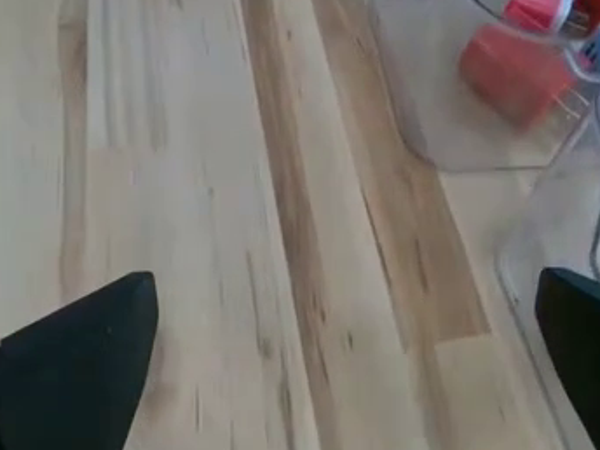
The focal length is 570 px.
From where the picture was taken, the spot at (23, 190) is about 259 mm away.
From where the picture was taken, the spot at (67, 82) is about 290 mm away.
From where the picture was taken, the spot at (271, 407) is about 232 mm away.
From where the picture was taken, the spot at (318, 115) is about 303 mm away.
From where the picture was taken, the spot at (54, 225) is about 253 mm away.
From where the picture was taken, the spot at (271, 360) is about 240 mm away.
